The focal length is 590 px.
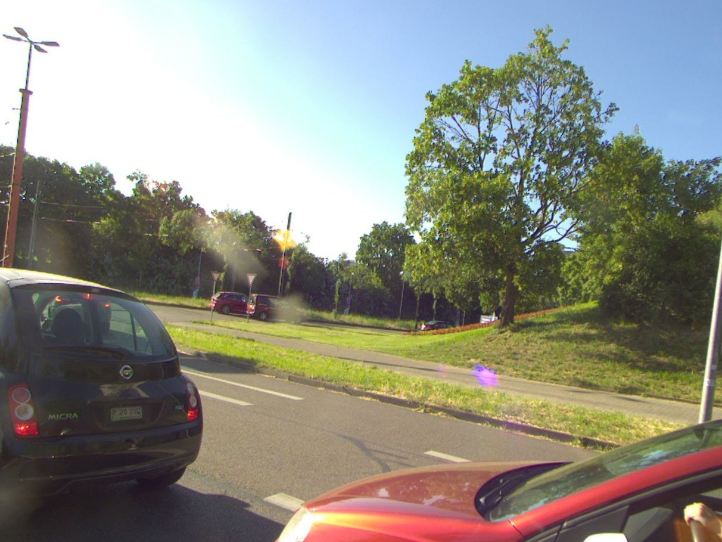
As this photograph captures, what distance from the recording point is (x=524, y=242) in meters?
22.2

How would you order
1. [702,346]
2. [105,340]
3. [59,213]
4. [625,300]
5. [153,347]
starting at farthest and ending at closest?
[59,213]
[625,300]
[702,346]
[153,347]
[105,340]

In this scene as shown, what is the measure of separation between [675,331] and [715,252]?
118 inches

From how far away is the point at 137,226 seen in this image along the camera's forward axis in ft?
242

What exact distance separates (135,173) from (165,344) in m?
78.1

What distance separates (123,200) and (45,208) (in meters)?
13.6

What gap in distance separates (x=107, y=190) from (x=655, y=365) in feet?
231

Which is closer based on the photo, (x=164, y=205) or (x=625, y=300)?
(x=625, y=300)

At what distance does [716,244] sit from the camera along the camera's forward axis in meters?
20.6

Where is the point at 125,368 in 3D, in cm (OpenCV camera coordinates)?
(-156, 62, 385)

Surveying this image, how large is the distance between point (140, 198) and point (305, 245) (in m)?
24.8

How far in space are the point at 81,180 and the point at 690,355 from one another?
71.8m

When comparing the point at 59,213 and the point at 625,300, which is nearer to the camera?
the point at 625,300

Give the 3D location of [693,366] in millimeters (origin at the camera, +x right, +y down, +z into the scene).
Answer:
(9628, 2680, 16898)

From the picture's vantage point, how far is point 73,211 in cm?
6528

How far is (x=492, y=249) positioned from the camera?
2225cm

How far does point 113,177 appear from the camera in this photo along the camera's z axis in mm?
76752

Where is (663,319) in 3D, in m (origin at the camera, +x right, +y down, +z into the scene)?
(10.50, 1.63, 20.37)

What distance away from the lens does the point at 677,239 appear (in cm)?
2019

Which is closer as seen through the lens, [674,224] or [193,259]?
[674,224]

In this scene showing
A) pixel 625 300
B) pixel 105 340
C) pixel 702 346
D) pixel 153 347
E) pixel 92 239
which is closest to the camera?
pixel 105 340

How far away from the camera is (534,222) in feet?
67.8

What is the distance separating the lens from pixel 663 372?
54.8ft
